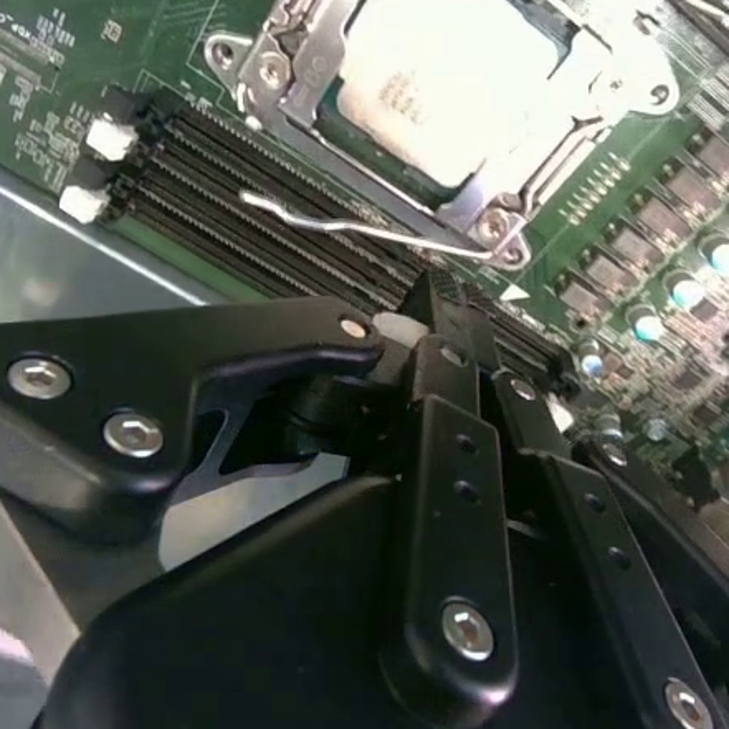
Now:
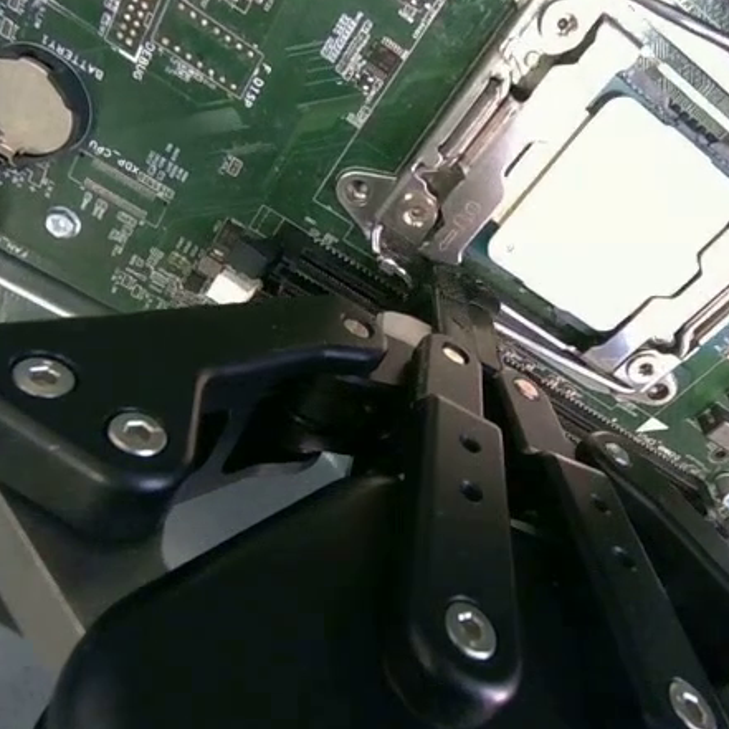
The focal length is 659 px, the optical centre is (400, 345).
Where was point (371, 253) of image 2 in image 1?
[239, 115]
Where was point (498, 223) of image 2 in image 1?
[344, 79]
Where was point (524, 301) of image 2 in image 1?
[383, 165]
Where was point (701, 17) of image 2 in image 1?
out of view
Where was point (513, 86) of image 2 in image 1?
out of view
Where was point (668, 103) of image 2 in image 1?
out of view
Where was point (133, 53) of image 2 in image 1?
out of view
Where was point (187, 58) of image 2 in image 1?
out of view
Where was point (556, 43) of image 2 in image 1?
out of view
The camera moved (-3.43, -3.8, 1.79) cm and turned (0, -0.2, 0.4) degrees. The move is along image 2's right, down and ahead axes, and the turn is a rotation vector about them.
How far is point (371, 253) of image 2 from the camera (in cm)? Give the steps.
In image 1: (239, 115)
Lens distortion: small
With the camera's turn undone = (239, 115) rotated by (0, 0.2, -0.4) degrees = (240, 116)
Disparity in y = 116 − 253 = -137 px
Pixels from centre = 116 − 345 = -229 px
Depth = (focal length × move down − pixels from centre × move ahead) / disparity = (659 × (-3.8) − (-229) × 1.79) / (-137) = (-2504.2 − (-409.91)) / (-137) = -2094.29 / (-137) = 15.3 cm
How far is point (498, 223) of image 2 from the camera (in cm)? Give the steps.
In image 1: (344, 79)
Lens distortion: small
With the camera's turn undone = (344, 79) rotated by (0, 0.2, -0.4) degrees = (344, 79)
Disparity in x = 344 − 498 = -154 px
Pixels from centre = 344 − 400 = -56 px
Depth = (focal length × move right − pixels from centre × move ahead) / disparity = (659 × (-3.43) − (-56) × 1.79) / (-154) = (-2260.37 − (-100.24)) / (-154) = -2160.13 / (-154) = 14.0 cm
